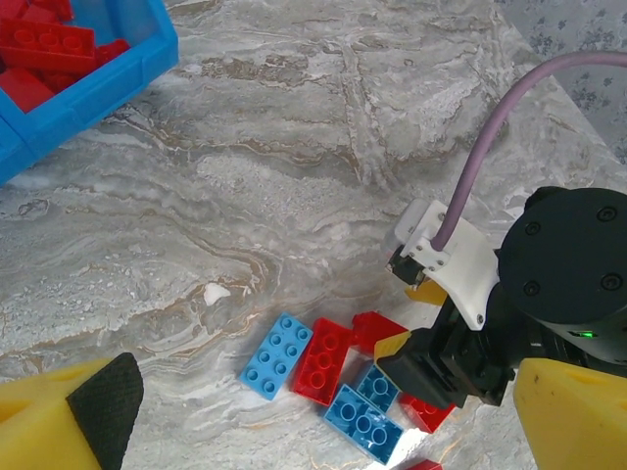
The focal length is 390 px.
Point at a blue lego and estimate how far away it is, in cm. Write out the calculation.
Pixel: (373, 386)
Opposite edges: (362, 374), (394, 399)
Span in pixels = sqrt((394 - 362)^2 + (399 - 374)^2) = 41 px
Actual span: about 3.6 cm
Distance = focal length * actual span / span in pixels = 390 * 3.6 / 41 = 34.2 cm
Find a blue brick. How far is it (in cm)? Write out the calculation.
Pixel: (268, 367)
Opposite edges: (254, 389), (300, 322)
Span in pixels = sqrt((300 - 254)^2 + (389 - 322)^2) = 81 px
Actual span: about 6.3 cm
Distance = focal length * actual span / span in pixels = 390 * 6.3 / 81 = 30.3 cm
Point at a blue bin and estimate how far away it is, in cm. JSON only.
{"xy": [31, 134], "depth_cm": 27.5}
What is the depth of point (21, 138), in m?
0.270
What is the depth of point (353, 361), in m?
0.343
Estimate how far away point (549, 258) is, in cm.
15.3
